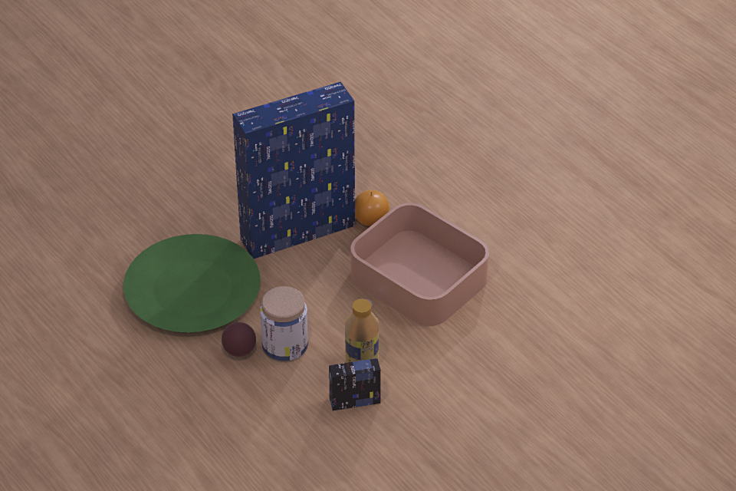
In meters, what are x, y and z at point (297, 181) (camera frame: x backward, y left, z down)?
(-3.126, 0.119, -0.108)

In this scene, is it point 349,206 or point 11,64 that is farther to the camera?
point 11,64

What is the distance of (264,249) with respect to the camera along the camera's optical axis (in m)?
3.201

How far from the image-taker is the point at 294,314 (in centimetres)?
296.7

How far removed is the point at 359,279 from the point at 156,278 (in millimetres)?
348

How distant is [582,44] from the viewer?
3627 mm

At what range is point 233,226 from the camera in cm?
326.2

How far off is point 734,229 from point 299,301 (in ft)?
2.661

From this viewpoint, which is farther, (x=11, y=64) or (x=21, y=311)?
(x=11, y=64)

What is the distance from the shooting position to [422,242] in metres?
3.232

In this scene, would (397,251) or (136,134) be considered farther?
(136,134)

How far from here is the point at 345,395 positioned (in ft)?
9.656

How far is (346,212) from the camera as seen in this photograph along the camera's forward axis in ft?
10.594

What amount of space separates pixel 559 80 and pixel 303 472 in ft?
3.460

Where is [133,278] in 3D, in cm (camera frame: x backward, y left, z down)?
(-315.0, 39.8, 5.7)

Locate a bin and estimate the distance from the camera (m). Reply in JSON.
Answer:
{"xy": [419, 264], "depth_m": 3.193}

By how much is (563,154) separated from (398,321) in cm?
51.7

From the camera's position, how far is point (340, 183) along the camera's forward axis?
317.5cm
